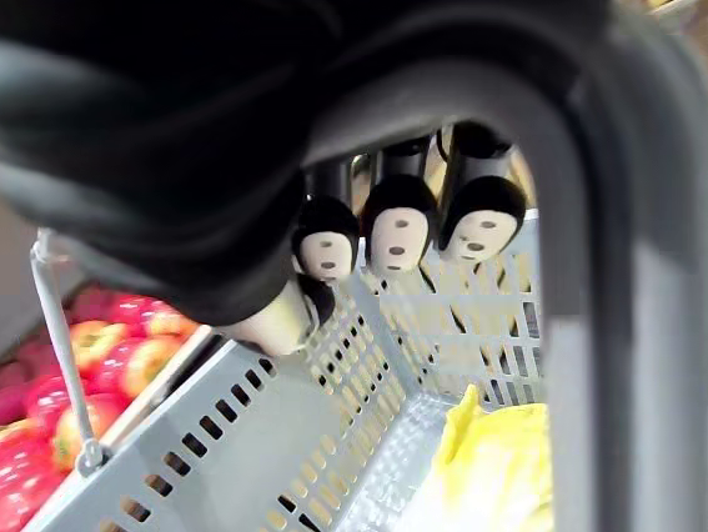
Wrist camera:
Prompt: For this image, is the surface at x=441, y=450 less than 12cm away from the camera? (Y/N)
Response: N

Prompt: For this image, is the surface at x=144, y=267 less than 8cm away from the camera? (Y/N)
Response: Y

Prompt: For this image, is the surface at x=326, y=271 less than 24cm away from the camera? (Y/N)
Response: Y

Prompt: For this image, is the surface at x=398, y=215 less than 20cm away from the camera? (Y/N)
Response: Y

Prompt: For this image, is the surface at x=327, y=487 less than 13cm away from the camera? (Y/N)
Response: N

